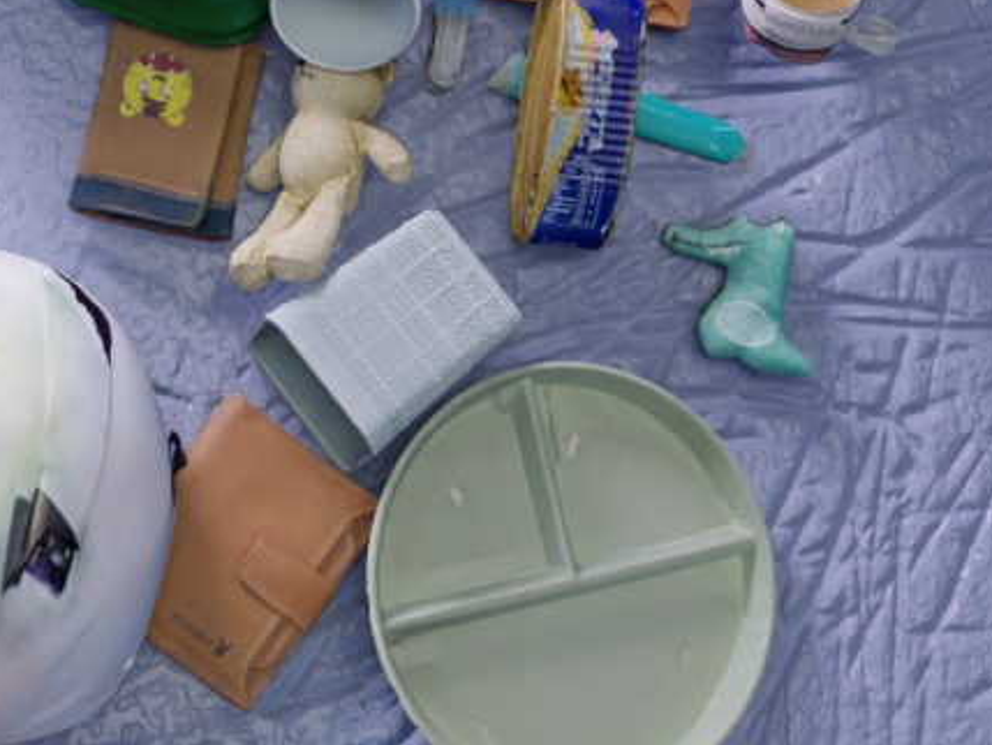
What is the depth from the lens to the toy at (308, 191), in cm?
112.4
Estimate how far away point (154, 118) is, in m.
1.141
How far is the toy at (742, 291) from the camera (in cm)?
117.6
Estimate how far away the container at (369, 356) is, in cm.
111.5
